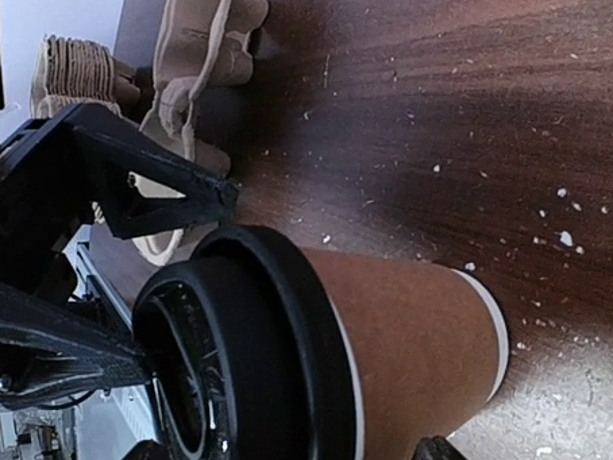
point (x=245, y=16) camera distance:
0.264 meters
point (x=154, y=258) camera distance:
0.296 meters
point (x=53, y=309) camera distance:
0.117 meters
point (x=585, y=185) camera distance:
0.132 meters
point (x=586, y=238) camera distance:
0.132 meters
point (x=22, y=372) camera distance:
0.136 meters
